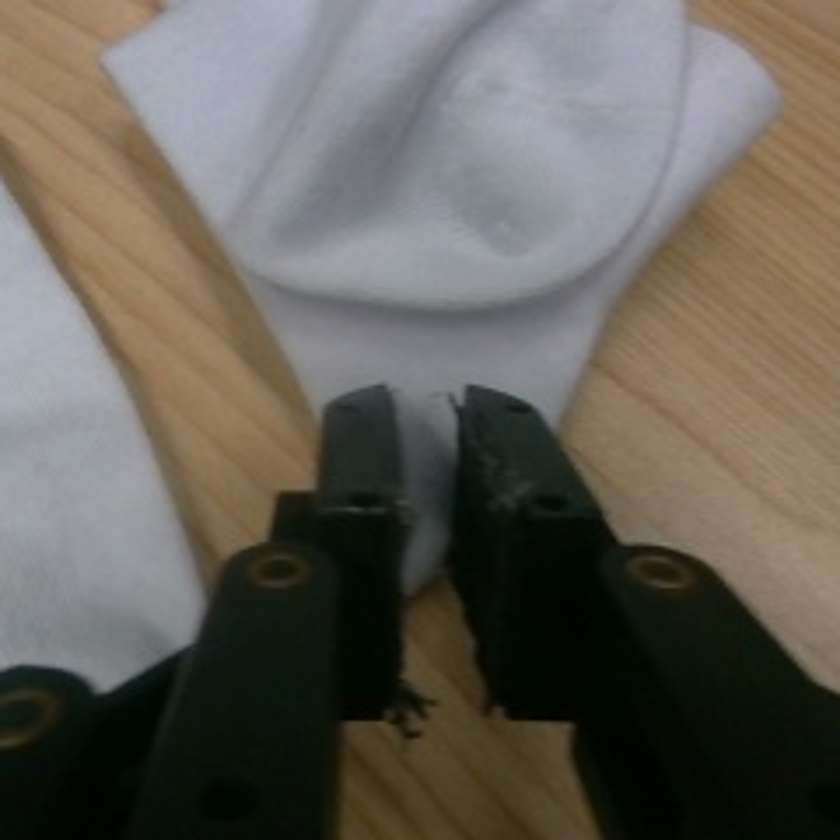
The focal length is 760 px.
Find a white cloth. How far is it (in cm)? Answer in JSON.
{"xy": [446, 155], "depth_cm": 10.8}
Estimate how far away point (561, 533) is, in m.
0.07
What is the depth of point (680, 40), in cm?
10.6
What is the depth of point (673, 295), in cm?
12.8
